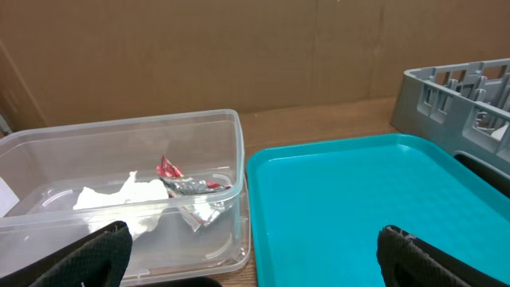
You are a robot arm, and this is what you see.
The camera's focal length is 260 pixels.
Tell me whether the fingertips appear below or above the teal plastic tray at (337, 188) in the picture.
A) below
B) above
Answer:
A
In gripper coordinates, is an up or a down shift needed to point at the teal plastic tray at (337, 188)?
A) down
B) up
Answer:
A
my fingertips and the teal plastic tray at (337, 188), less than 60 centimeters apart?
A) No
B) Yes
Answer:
B
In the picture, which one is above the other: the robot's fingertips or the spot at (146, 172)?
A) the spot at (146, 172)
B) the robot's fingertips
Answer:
A
